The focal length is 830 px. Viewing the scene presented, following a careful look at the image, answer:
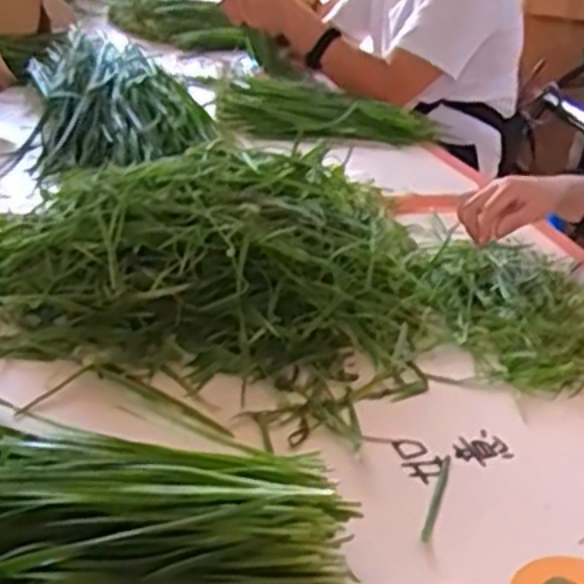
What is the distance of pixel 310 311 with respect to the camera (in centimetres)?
75.6

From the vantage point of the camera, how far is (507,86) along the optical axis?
5.019ft

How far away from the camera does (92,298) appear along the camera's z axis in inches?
28.67

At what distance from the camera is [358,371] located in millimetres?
730

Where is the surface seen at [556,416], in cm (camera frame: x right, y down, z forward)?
(23.4, 11.1, 72.2)

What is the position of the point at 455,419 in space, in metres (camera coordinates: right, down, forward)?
(0.139, 0.109, 0.696)

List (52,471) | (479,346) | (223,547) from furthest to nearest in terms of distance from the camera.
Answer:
1. (479,346)
2. (52,471)
3. (223,547)

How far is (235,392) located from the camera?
69.0 centimetres

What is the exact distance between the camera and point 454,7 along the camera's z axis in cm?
140.3

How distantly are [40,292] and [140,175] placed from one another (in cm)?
13.8

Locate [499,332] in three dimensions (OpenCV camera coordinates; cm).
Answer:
(20.4, 4.1, 81.0)

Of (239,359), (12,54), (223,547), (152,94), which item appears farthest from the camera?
(12,54)

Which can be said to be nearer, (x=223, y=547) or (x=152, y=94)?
(x=223, y=547)

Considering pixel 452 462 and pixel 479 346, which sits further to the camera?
pixel 479 346

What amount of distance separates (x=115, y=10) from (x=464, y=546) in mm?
1346

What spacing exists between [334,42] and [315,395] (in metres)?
0.855

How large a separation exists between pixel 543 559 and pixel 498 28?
1081mm

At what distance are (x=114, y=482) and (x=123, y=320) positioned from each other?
23.9 centimetres

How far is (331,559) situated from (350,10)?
1.409 metres

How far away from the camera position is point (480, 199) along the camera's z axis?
0.874m

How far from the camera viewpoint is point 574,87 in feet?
8.999

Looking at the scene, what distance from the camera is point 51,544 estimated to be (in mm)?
469
